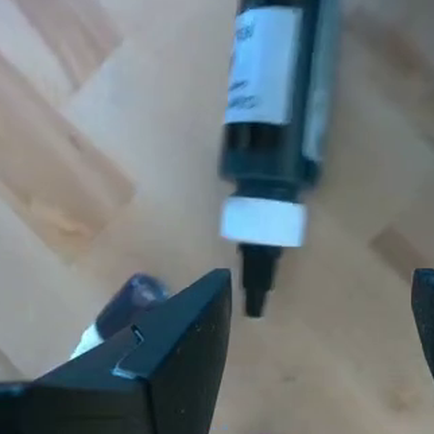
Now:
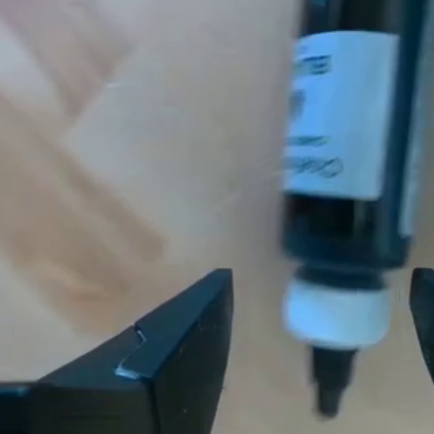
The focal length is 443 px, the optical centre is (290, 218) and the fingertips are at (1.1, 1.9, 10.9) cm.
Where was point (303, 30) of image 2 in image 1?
[238, 13]
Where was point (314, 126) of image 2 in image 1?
[240, 74]
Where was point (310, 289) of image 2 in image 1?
[238, 198]
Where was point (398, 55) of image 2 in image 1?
[301, 22]
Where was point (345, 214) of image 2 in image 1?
[260, 136]
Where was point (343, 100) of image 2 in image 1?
[260, 55]
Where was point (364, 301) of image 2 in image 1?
[281, 208]
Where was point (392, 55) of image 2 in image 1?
[297, 23]
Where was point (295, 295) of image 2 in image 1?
[228, 206]
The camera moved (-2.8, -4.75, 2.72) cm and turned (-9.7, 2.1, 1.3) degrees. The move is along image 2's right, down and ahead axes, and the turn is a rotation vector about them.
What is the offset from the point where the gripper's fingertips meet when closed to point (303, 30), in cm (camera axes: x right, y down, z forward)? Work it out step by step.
Same point in image 1: (238, 13)
Lens distortion: small
With the camera's turn undone = (238, 13) rotated by (9.7, -2.1, -1.3) degrees = (209, -87)
Parallax in y = -87 - 30 = -117 px
Pixels from centre = -87 - 218 = -305 px
Depth = (focal length × move down - pixels from centre × move ahead) / parallax = (443 × (-4.75) - (-305) × 2.72) / (-117) = (-2104.25 - (-829.6)) / (-117) = -1274.65 / (-117) = 10.9 cm
Right of the camera = (x - centre x) × depth / focal length = (303 - 290) × 10.9 / 443 = 0.3 cm
Down from the camera = (y - centre y) × depth / focal length = (30 - 218) × 10.9 / 443 = -4.6 cm
From the fingertips = (right, down, depth) - fingertips = (0.3, -4.6, 10.9) - (1.1, 1.9, 10.9) = (-0.8, -6.5, 0.0) cm
If I closed now, would that point be between the fingertips? no
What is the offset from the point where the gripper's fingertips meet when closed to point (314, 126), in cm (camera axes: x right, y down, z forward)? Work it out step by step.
Same point in image 1: (240, 74)
Lens distortion: small
With the camera's turn undone = (240, 74) rotated by (9.7, -2.1, -1.3) degrees = (215, -14)
Parallax in y = -14 - 126 = -140 px
Pixels from centre = -14 - 218 = -232 px
Depth = (focal length × move down - pixels from centre × move ahead) / parallax = (443 × (-4.75) - (-232) × 2.72) / (-140) = (-2104.25 - (-631.04)) / (-140) = -1473.21 / (-140) = 10.5 cm
Right of the camera = (x - centre x) × depth / focal length = (314 - 290) × 10.5 / 443 = 0.6 cm
Down from the camera = (y - centre y) × depth / focal length = (126 - 218) × 10.5 / 443 = -2.2 cm
From the fingertips = (right, down, depth) - fingertips = (0.6, -2.2, 10.5) - (1.1, 1.9, 10.9) = (-0.5, -4.1, -0.4) cm
If I closed now, would that point be between the fingertips? no
